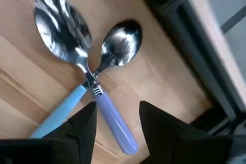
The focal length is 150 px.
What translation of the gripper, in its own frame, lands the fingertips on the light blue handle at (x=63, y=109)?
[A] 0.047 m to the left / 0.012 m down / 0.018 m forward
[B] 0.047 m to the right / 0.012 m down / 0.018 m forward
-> A
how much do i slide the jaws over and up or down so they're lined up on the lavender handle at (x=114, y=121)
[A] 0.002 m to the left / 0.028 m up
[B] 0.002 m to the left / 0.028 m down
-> B
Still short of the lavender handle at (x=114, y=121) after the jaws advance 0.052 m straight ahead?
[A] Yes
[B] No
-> B
